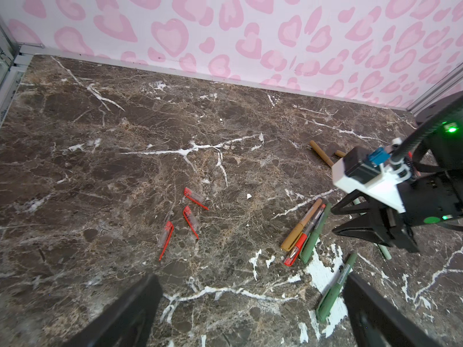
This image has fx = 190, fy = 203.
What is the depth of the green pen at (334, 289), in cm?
33.8
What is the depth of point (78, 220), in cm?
26.6
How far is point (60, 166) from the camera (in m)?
0.288
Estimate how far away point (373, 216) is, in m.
0.260
